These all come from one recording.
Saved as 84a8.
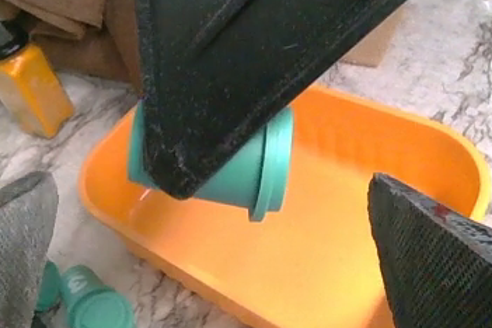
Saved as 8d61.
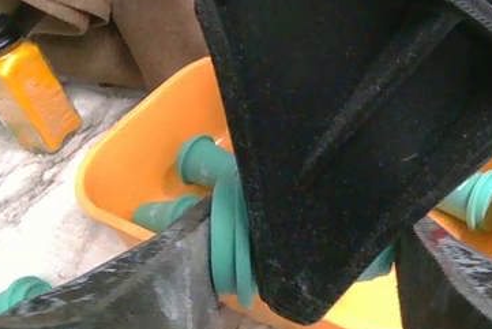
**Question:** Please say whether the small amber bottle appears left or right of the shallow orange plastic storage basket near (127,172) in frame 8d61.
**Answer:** left

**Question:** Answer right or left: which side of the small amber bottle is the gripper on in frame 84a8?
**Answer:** right

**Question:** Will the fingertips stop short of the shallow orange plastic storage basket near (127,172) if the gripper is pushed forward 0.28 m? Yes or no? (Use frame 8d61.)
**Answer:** no

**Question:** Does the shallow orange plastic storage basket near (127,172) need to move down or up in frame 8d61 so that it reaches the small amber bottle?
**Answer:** up

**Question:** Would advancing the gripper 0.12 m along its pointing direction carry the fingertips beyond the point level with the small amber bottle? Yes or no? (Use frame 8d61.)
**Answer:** no

